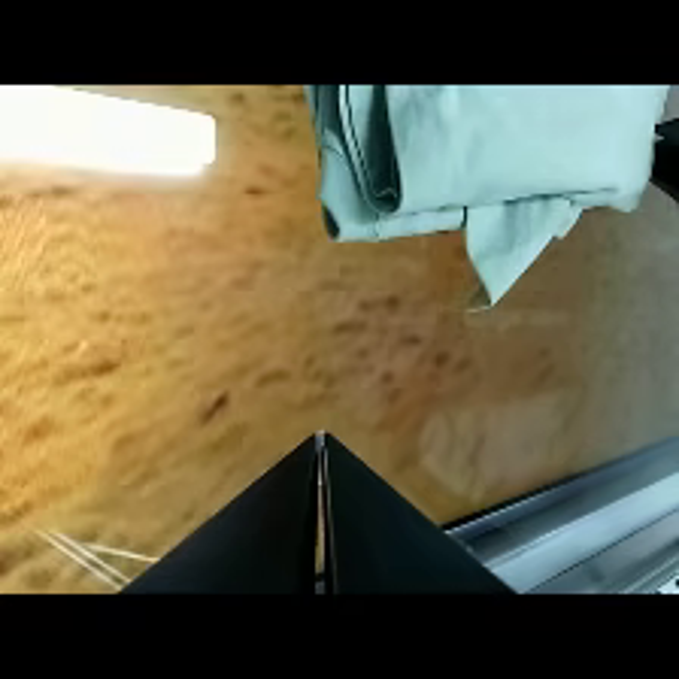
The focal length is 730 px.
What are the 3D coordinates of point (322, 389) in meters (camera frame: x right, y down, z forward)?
(0.004, 0.021, 0.408)

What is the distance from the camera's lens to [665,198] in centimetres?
67.9

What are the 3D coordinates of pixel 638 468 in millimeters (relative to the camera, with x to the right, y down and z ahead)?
(316, 115, 716)

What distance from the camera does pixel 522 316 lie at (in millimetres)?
541

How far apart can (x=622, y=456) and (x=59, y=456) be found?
0.566 metres

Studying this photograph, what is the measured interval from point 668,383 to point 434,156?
483 mm

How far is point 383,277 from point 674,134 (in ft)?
1.151

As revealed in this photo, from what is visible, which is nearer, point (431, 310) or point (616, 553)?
point (431, 310)

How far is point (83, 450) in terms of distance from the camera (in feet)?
1.029

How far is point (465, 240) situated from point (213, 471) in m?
0.215

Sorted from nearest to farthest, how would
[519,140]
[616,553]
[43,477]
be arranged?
[43,477] < [519,140] < [616,553]

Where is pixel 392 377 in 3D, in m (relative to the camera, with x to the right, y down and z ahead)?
(0.047, 0.016, 0.448)

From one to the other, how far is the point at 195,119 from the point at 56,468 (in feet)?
0.547

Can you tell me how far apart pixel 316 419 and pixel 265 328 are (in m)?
0.066

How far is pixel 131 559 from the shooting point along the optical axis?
337 mm

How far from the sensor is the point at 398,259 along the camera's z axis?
436mm

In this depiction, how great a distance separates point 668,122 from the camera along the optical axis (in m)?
0.626

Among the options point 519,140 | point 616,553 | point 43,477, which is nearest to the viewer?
point 43,477

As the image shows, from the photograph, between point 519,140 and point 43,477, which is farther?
point 519,140

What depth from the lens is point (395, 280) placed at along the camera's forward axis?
17.23 inches

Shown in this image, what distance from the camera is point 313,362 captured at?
0.400 meters

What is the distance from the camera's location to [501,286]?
1.520ft

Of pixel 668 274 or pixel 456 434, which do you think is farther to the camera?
pixel 668 274
